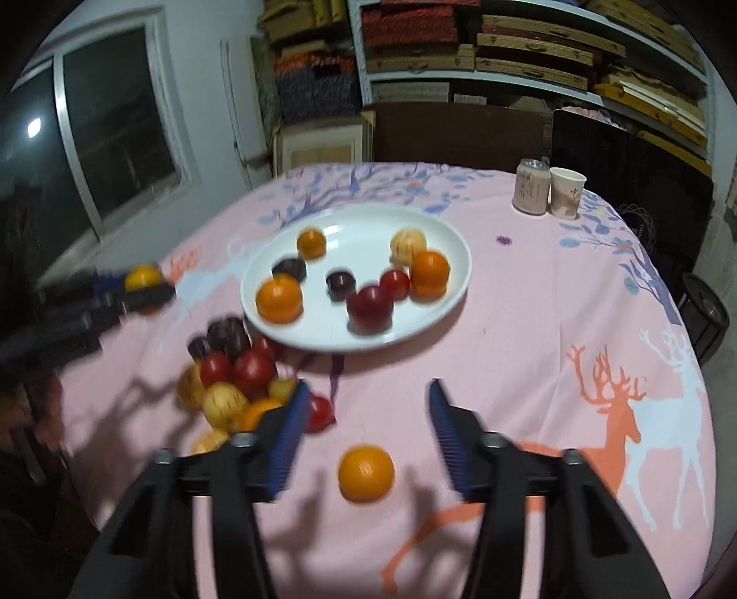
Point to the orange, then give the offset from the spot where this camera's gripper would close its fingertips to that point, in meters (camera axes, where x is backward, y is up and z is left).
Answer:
(365, 472), offset (-0.020, -0.057, 0.004)

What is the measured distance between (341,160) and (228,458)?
153.2 centimetres

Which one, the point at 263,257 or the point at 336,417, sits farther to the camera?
the point at 263,257

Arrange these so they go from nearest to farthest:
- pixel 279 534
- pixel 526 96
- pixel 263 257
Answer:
pixel 279 534 < pixel 263 257 < pixel 526 96

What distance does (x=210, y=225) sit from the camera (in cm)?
50.7

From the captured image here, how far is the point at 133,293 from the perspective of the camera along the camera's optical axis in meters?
0.127

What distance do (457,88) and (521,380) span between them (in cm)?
140.8

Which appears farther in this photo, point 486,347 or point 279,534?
point 486,347

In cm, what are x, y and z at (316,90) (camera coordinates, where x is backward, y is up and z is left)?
(-124.4, 129.6, 31.2)

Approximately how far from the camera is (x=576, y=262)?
1.015 ft

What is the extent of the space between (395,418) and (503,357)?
4.23 inches

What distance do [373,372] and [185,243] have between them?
470mm

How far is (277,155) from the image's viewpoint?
1.442 metres

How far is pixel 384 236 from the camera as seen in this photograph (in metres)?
0.376

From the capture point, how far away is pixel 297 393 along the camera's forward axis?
0.344 feet

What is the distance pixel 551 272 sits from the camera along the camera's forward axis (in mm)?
302

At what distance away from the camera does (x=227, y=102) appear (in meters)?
1.083

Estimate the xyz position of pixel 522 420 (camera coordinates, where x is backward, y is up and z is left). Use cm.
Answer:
(-17.7, -7.9, -11.2)
